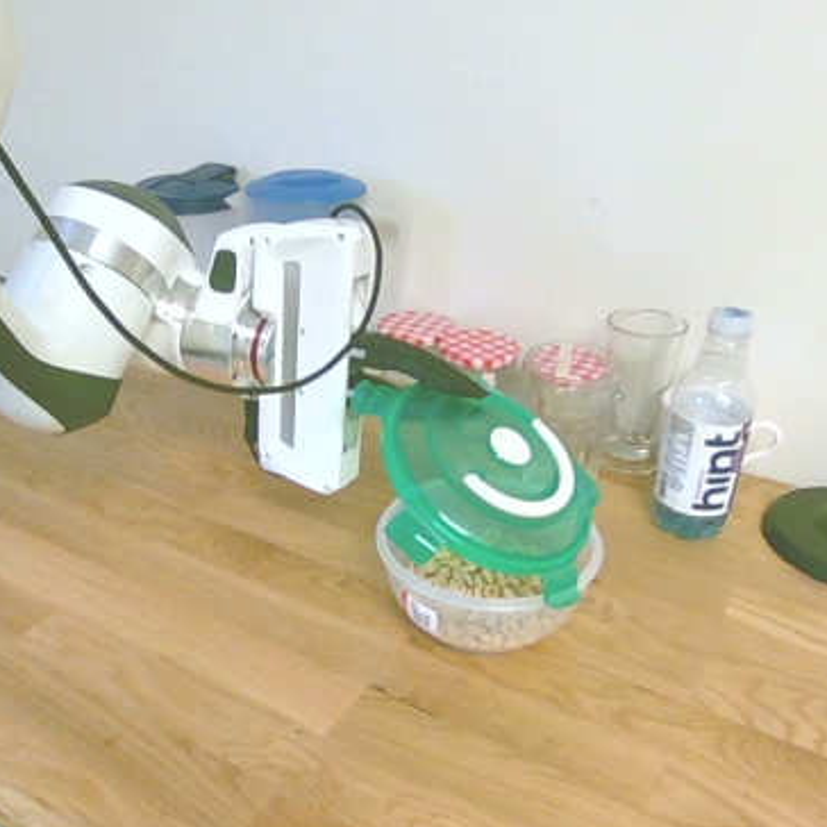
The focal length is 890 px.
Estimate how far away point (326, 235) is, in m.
0.594
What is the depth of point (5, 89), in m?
0.434
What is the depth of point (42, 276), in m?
0.580
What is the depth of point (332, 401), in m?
0.643
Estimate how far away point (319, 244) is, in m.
0.599
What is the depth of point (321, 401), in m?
0.647
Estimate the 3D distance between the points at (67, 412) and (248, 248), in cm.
16.6
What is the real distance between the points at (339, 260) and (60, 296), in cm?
18.4
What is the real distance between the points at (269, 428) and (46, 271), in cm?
19.4
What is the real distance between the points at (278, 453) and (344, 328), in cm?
12.1
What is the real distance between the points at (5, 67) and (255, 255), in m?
0.217
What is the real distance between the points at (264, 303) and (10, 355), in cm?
17.9
